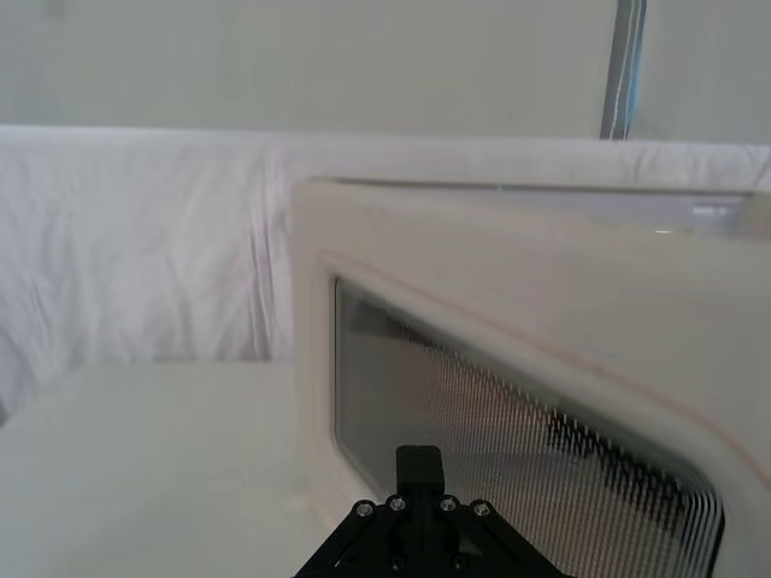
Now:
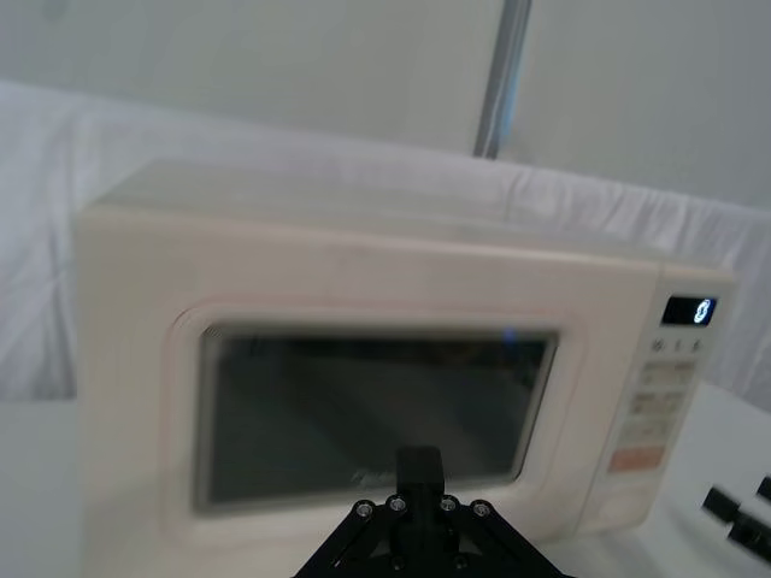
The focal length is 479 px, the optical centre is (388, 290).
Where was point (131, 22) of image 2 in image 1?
[296, 73]
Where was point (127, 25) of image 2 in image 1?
[293, 76]
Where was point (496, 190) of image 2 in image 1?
[621, 167]
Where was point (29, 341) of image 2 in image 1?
[239, 320]
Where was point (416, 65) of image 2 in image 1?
[534, 65]
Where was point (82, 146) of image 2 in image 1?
[271, 168]
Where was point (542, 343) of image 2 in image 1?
hidden
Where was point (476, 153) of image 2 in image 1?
[602, 136]
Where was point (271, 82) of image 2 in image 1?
[405, 102]
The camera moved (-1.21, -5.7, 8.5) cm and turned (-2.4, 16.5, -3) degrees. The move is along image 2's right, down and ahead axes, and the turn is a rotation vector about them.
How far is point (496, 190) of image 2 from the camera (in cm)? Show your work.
In image 1: (621, 167)
Lens distortion: small
Corrected for the turn = (621, 167) rotated by (2.4, -16.5, 3) degrees = (475, 165)
Parallax in y = 165 - 190 = -25 px
Pixels from centre = 165 - 290 = -125 px
Depth = (focal length * move down - pixels from centre * move ahead) / parallax = (479 * (-5.7) - (-125) * 8.5) / (-25) = (-2730.3 - (-1062.5)) / (-25) = -1667.8 / (-25) = 66.7 cm
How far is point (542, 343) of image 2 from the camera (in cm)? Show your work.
In image 1: hidden, so can't triangulate
Depth ≈ 32.5 cm
